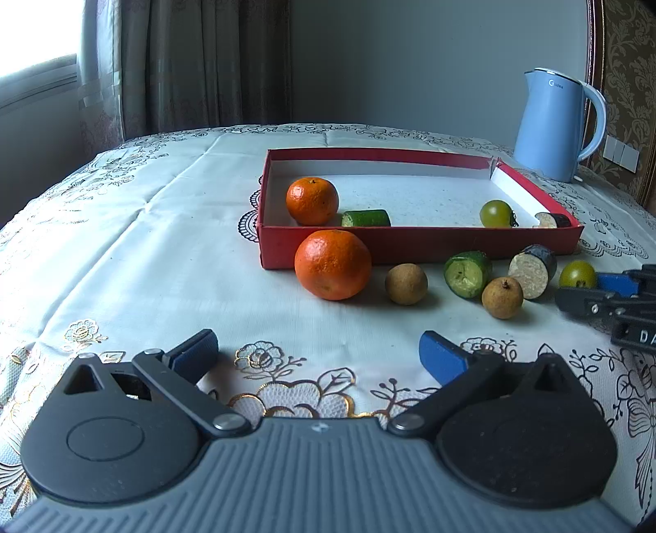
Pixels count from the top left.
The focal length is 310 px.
Query: How far is the surface at (71, 200) from me, looking through this camera? I need it in centimeters.
Result: 31.9cm
Query: Depth to the surface at (554, 347), please. I need it in centimeters.
Result: 15.0cm
Query: Between the surface at (106, 154) and the surface at (71, 200), what's the distance? I need it in centimeters.
Result: 24.7cm
Query: Please report the distance between the lens and the surface at (534, 42). I need it in centimeters.
Result: 76.2cm
Query: in the picture how much farther away the surface at (262, 42) is than the surface at (454, 168)
I need it in centimeters.
Result: 61.8cm
